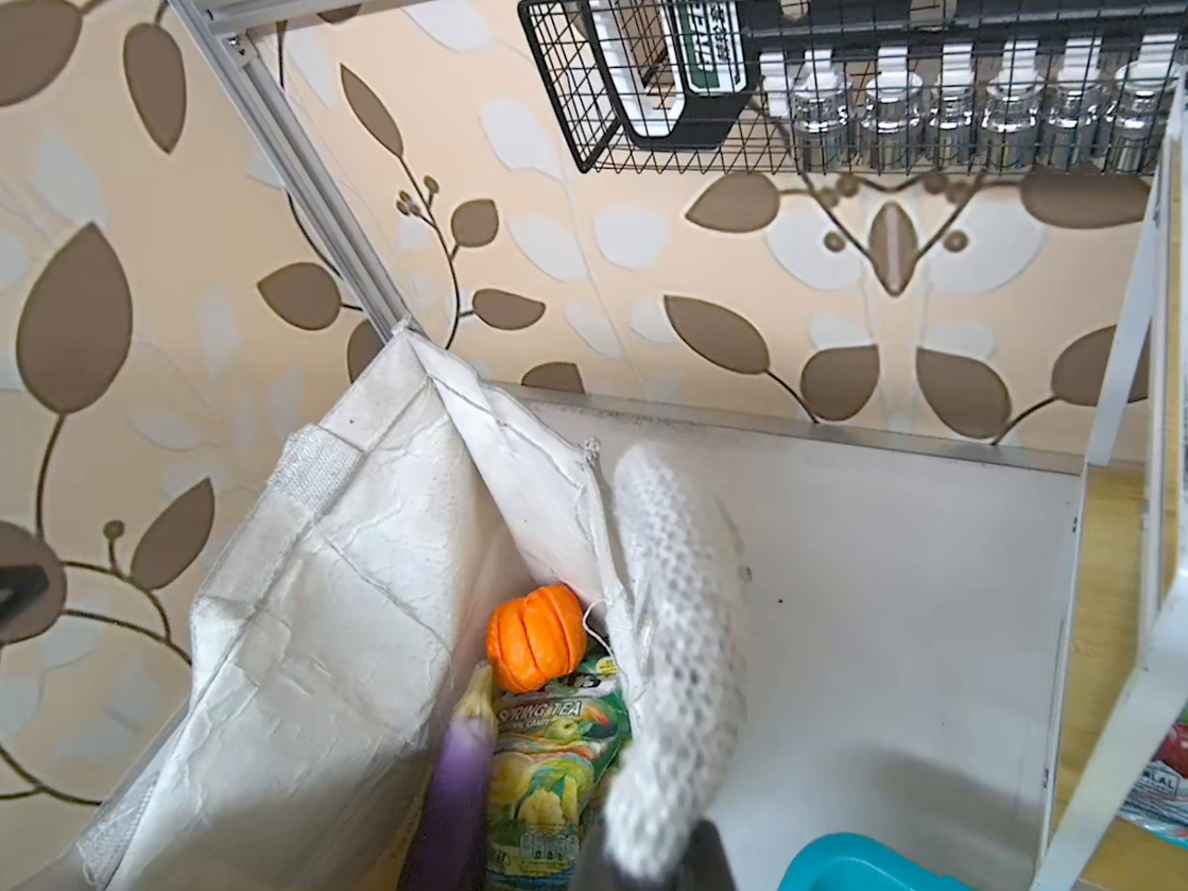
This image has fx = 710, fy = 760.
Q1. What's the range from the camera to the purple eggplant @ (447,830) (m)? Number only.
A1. 0.401

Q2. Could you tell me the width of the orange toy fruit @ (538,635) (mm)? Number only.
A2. 68

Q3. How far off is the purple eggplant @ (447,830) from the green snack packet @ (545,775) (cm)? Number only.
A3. 6.0

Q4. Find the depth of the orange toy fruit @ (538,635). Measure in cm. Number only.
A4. 46.0

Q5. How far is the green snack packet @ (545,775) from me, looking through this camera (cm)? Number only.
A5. 42.1

